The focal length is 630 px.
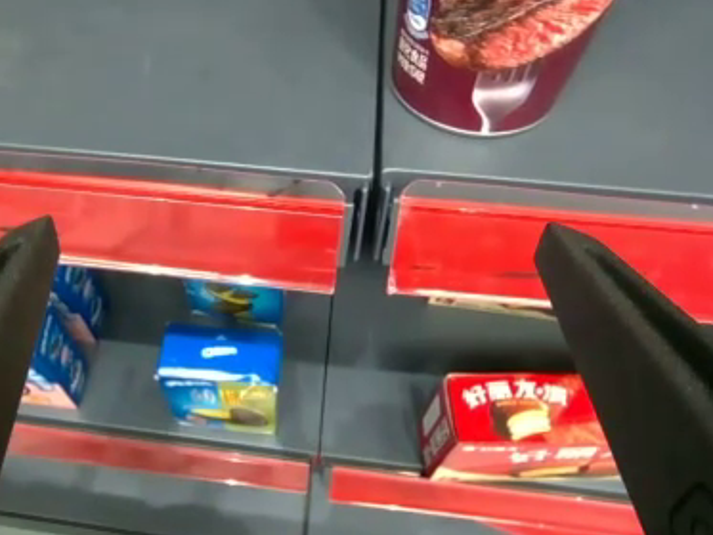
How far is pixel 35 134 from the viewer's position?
0.231m

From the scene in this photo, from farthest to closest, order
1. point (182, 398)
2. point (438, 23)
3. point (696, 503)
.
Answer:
point (182, 398) → point (438, 23) → point (696, 503)

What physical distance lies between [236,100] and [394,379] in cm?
42.8

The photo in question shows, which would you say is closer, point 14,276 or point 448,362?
point 14,276

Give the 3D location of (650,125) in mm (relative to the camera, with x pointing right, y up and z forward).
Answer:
(110, 55, 257)

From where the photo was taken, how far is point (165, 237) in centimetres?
23.9

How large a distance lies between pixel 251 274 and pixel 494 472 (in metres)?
0.391

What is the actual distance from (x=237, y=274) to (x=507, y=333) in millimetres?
466

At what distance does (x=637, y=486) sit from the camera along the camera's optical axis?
0.101 m

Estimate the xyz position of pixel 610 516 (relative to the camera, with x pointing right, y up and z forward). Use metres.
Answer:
(0.222, -0.222, 0.598)

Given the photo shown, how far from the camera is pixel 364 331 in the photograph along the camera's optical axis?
65.2 centimetres

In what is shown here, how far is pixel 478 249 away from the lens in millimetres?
240

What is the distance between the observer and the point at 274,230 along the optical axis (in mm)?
236

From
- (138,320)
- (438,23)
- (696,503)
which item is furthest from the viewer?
(138,320)

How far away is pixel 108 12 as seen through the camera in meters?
0.271

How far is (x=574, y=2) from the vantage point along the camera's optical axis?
0.669 ft

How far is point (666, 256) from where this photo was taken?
0.242 metres

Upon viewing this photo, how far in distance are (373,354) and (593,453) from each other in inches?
8.38

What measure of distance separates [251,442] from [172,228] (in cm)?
39.1

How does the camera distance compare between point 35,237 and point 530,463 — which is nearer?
point 35,237

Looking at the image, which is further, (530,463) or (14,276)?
(530,463)

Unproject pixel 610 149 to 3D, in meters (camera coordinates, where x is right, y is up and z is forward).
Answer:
(0.093, 0.044, 0.249)

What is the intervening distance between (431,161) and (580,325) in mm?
132
